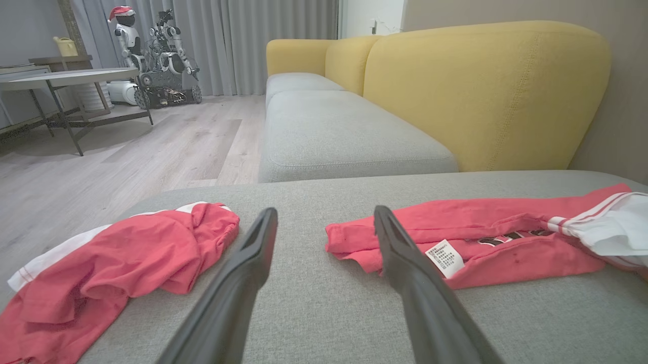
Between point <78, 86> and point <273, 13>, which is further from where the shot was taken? point <273, 13>
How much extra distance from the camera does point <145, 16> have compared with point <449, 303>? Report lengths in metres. 2.79 metres
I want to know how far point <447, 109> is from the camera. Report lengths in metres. 0.80 metres
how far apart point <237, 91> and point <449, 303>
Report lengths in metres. 3.89 metres
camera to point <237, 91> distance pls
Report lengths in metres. 3.44 metres
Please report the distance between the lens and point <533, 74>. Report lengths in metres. 0.55 metres
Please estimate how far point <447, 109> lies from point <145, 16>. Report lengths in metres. 3.77 metres
